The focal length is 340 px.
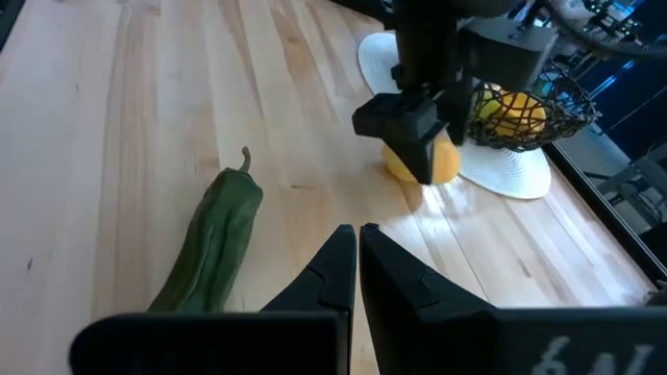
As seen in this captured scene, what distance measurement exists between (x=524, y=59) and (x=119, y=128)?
0.926ft

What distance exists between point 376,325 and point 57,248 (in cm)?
17.3

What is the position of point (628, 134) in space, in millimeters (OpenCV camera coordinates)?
(3026, -537, 3400)

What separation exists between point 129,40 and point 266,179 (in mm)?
175

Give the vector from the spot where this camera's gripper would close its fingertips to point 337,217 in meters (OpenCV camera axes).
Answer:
(-0.005, 0.005, 0.161)

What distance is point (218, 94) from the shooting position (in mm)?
299

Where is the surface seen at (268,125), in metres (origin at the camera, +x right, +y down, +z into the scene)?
(-0.056, -0.056, 0.303)

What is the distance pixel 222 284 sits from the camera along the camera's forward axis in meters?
0.169

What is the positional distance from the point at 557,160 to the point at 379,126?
1.561ft

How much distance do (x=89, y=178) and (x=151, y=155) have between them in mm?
40

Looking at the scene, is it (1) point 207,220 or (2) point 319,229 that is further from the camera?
(2) point 319,229

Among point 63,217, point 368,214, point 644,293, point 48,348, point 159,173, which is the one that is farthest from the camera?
point 644,293

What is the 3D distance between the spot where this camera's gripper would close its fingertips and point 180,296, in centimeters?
10.2

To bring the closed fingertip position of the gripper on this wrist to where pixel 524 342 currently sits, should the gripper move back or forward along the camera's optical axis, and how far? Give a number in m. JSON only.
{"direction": "back", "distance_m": 0.074}

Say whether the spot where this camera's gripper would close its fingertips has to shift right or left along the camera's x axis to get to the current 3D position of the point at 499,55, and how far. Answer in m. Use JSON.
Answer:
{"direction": "right", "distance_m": 0.109}

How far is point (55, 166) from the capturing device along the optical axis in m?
0.195

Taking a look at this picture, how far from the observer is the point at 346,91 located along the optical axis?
40.7cm

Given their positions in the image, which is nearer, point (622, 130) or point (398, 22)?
point (398, 22)

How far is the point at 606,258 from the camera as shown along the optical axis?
1.434ft

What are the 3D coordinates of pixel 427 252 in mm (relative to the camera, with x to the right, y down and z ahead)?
(84, 56, 292)

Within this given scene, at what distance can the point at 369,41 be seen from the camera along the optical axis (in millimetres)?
528

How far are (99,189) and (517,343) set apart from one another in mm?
226

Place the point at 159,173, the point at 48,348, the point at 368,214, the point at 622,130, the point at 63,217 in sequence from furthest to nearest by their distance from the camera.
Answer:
the point at 622,130, the point at 368,214, the point at 159,173, the point at 63,217, the point at 48,348

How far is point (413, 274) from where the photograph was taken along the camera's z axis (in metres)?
0.072

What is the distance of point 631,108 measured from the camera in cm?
336.0

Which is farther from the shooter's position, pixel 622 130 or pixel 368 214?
pixel 622 130

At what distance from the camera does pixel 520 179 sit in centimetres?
46.0
